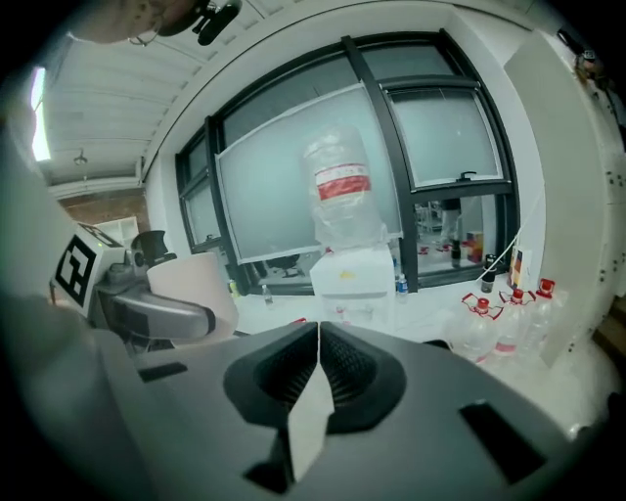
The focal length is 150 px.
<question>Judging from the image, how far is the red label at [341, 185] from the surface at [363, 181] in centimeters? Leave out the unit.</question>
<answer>8.0</answer>
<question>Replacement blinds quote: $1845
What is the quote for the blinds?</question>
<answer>$1845</answer>
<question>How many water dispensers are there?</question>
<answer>Just one.</answer>
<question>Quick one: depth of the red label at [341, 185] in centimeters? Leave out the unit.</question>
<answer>45.5</answer>
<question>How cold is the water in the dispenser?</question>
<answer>The photo can't show the water's temperature.</answer>
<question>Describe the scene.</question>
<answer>A wide fisheye view shows a bright white room with dark-framed windows and pale blinds. A water dispenser topped by a large clear bottle stands by the windows, with more clear bottles on the right. A dark gripper fills the foreground, with a pale pointed piece at its centre.</answer>
